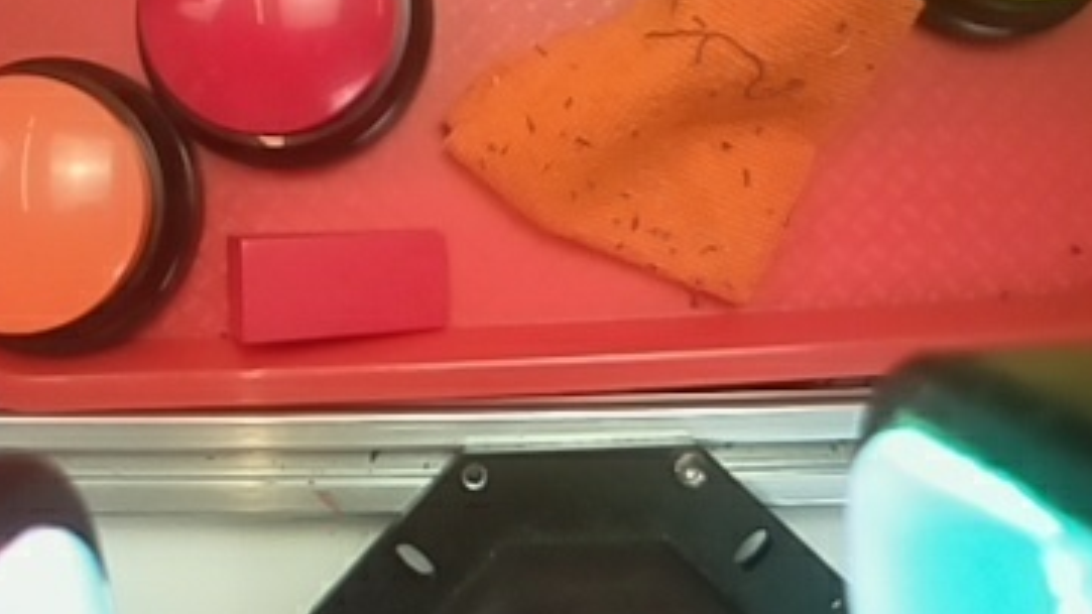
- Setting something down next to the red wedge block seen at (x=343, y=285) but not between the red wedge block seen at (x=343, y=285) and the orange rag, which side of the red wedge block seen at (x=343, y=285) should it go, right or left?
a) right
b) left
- b
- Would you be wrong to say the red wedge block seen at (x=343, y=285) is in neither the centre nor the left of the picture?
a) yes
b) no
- a
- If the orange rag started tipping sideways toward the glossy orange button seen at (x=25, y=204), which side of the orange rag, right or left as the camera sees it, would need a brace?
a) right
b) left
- b
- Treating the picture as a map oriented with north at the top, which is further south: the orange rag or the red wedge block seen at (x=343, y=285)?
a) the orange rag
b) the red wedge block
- b
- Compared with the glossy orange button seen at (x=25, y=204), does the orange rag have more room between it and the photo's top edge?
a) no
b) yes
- a
